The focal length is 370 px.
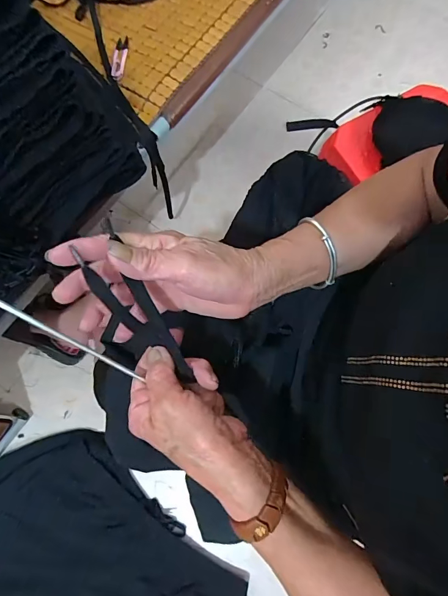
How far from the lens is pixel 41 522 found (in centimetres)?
75.9

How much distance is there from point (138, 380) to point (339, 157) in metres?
0.541

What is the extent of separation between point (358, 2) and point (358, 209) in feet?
3.591

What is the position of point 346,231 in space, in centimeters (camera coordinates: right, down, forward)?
(10.0, -5.5, 29.9)

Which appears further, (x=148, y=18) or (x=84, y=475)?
(x=84, y=475)

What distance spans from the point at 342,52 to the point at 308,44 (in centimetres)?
10.1

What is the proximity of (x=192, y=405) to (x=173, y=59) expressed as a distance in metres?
0.619

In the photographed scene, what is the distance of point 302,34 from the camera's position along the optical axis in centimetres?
101.8

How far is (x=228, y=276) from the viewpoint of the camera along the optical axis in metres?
0.253

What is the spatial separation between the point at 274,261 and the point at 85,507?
0.739 meters

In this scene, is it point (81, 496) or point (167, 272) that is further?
point (81, 496)

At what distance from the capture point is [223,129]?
1.052 metres

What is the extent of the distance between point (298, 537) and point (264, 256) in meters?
0.190

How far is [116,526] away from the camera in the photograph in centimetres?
75.0

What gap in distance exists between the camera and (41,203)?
47.9cm

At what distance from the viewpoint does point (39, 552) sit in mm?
742

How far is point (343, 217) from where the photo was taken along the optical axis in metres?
0.308

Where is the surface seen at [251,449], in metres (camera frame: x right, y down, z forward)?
(0.019, 0.105, 0.259)

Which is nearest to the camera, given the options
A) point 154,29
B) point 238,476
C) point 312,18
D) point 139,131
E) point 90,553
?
point 238,476

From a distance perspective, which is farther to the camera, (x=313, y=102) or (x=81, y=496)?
(x=313, y=102)

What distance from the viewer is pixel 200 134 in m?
1.021

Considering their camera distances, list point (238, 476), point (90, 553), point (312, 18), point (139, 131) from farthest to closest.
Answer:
point (312, 18), point (90, 553), point (139, 131), point (238, 476)

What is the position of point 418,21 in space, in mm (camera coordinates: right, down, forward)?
(574, -819, 1048)
